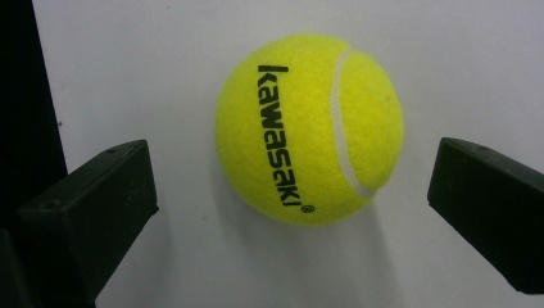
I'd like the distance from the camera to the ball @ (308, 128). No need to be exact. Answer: About 8 centimeters.
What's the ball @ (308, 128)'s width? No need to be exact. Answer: About 6 centimeters.
